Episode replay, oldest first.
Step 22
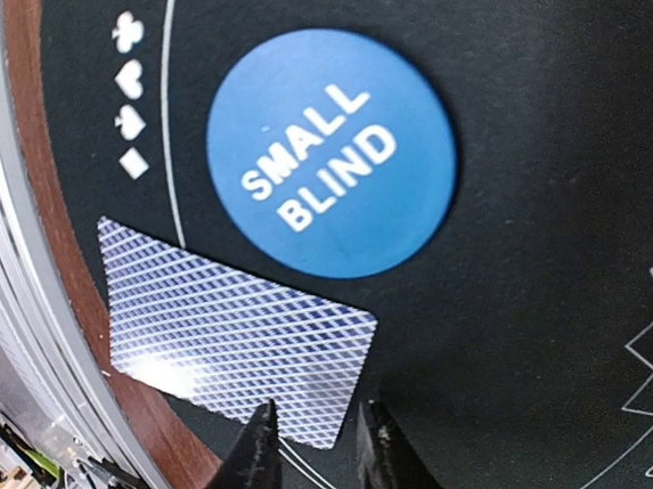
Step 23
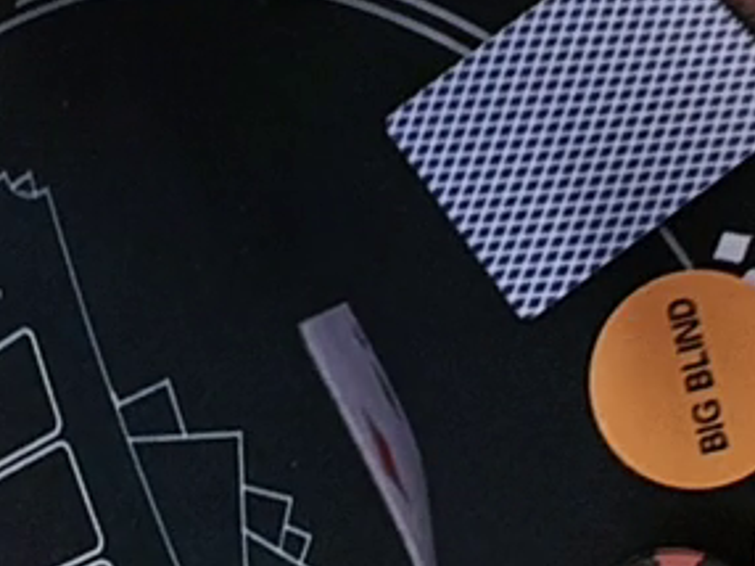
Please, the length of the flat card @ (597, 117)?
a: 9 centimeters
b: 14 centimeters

a: 9 centimeters

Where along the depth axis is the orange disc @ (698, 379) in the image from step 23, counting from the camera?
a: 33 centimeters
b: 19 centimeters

b: 19 centimeters

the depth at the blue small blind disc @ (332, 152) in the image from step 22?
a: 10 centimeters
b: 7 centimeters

b: 7 centimeters

